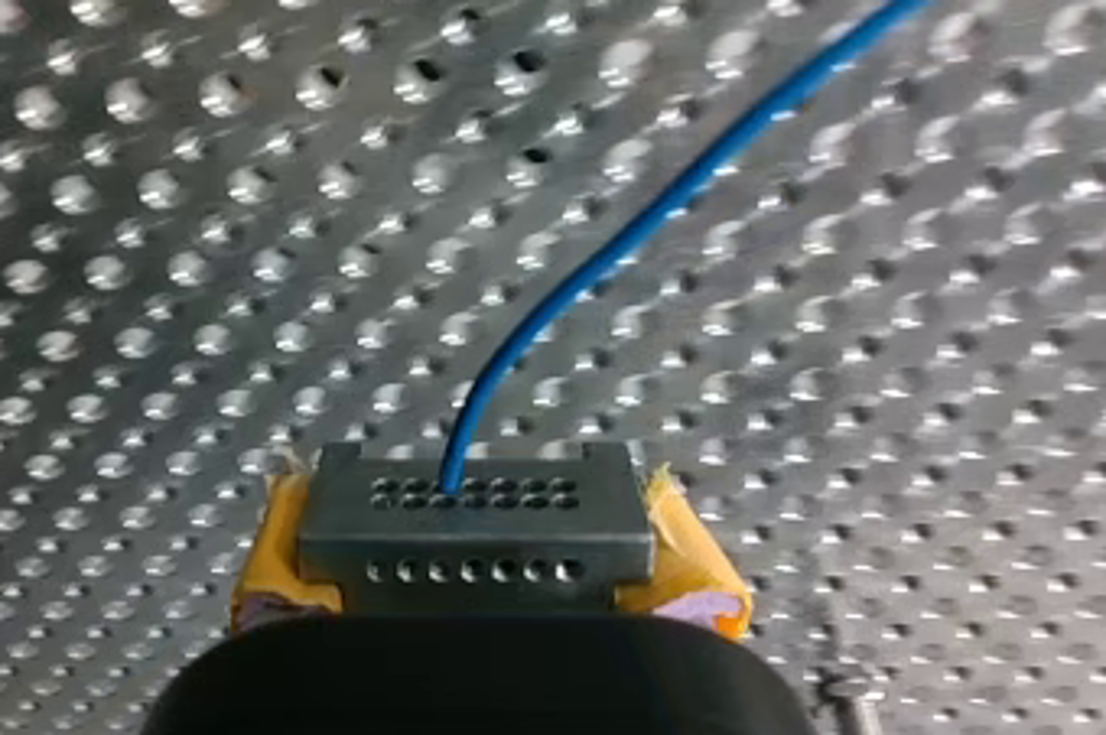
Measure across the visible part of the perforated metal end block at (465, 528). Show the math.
Real size ≈ 4.0 cm
Edges: (300, 530), (648, 526)
Apparent size = sqrt((648 - 300)^2 + (530 - 526)^2) = 348 px
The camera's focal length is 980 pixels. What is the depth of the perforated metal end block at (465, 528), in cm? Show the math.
Distance = focal length * real size / apparent size = 980 * 4.0 / 348 = 11.3 cm
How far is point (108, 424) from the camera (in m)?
0.258
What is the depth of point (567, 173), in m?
0.203
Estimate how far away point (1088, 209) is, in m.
0.198
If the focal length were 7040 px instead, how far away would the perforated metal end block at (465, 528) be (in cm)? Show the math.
Distance = focal length * real size / apparent size = 7040 * 4.0 / 348 = 80.9 cm
